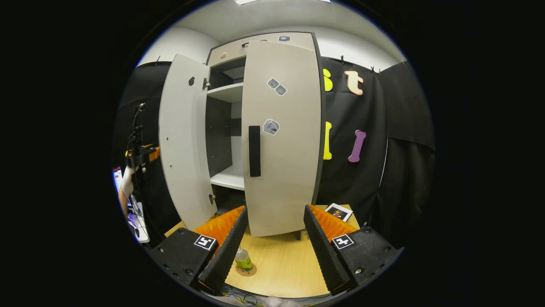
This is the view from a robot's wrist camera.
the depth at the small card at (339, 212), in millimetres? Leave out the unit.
618

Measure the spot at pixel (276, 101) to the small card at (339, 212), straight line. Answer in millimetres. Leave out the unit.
702

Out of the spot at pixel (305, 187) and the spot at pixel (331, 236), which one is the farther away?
spot at pixel (305, 187)

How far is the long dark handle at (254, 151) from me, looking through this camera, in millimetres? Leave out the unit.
348

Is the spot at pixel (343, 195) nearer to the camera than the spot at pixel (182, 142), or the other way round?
spot at pixel (182, 142)

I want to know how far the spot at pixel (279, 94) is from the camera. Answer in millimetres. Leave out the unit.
330

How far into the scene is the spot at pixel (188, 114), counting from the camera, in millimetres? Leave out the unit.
362

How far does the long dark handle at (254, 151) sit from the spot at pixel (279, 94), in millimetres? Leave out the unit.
205

